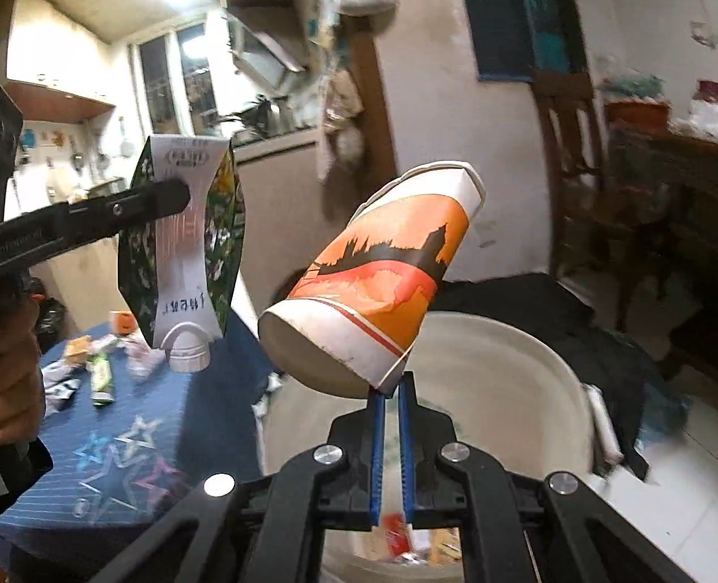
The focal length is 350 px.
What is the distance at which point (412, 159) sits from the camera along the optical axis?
102.0 cm

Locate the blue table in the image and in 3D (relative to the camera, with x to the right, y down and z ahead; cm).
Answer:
(124, 438), at (-29.9, 17.7, 33.1)

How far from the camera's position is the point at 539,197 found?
1224 mm

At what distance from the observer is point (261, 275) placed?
51.83 inches

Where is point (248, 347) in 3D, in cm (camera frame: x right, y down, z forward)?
(-24.7, 12.3, 73.7)

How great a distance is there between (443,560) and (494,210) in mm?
1169

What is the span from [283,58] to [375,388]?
190.6cm

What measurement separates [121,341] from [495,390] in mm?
654

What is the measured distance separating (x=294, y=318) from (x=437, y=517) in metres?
0.068

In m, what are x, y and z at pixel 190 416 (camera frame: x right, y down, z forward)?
(-0.212, 0.151, 0.373)

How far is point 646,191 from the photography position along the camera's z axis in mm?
1038

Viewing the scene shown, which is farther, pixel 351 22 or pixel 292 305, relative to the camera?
pixel 351 22

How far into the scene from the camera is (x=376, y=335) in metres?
0.097

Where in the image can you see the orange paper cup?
[374, 278]

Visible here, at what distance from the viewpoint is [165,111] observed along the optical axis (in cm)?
254.1

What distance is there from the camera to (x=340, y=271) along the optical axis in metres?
0.119

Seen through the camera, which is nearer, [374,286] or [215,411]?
[374,286]

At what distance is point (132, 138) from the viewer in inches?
95.76

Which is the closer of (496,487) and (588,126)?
(496,487)

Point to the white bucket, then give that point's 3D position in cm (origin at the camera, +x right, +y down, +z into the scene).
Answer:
[531, 382], at (15.1, 8.0, 27.1)
